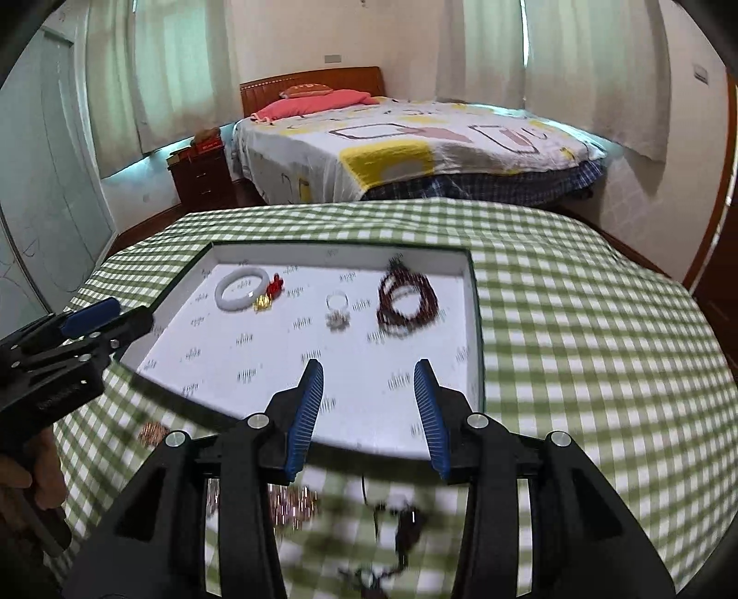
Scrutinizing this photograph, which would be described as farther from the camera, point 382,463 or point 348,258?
point 348,258

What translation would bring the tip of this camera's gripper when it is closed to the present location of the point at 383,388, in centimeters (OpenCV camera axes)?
(1.0, 3.4, 8.0)

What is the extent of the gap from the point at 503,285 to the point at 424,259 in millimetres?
93

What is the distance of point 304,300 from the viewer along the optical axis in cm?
28.9

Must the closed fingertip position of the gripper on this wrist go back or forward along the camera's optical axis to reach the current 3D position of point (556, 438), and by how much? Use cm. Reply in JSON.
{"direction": "back", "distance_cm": 6.7}

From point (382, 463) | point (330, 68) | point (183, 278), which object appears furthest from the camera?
point (330, 68)

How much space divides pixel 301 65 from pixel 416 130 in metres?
2.173

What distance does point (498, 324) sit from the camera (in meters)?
0.248

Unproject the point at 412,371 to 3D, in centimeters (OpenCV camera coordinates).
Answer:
(3.4, 5.9, 21.7)

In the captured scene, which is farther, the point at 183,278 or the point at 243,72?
the point at 243,72

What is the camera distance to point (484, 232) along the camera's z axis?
402mm

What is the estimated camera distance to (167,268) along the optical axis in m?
0.374

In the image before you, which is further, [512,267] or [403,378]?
[512,267]

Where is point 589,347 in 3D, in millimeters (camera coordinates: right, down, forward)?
(214, 50, 212)

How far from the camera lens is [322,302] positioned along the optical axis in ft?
0.938

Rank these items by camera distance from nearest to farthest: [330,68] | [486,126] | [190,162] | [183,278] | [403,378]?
[403,378] < [183,278] < [486,126] < [190,162] < [330,68]

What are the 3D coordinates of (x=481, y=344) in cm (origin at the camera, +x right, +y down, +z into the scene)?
(8.0, 3.4, 18.9)

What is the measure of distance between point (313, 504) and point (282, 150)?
0.939 m

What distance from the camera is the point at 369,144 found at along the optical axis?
56.1 cm

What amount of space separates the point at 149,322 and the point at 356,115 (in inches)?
54.05

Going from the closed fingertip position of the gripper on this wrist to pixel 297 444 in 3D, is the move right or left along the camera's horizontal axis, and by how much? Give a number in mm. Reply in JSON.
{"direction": "left", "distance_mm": 22}

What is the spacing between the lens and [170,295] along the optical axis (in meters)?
0.280

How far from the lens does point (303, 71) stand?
194.5cm

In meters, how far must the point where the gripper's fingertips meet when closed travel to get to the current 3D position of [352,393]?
0.087

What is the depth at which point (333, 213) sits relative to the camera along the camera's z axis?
0.467 metres

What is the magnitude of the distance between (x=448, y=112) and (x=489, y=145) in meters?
0.711

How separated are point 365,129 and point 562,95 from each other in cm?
122.7
